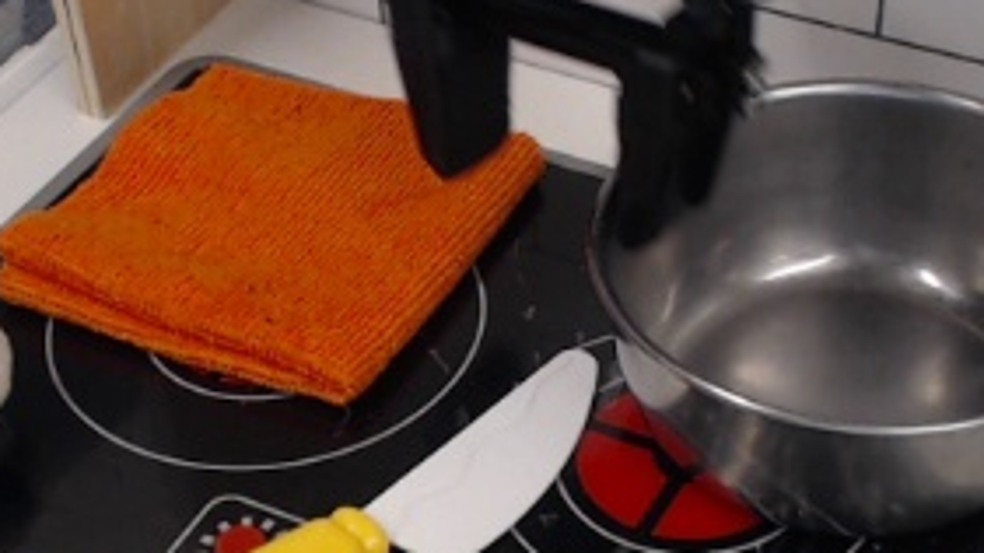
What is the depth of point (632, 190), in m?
0.47
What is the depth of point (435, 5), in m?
0.48
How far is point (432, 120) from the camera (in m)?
0.49
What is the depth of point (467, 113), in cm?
50.4
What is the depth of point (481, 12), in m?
0.48
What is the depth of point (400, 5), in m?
0.48
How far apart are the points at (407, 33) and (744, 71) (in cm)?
8.4
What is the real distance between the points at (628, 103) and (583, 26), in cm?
2.3
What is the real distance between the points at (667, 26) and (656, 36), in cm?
0.3
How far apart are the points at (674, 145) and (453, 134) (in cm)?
6.9
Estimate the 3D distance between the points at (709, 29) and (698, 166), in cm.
4.3
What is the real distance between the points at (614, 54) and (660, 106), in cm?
2.1
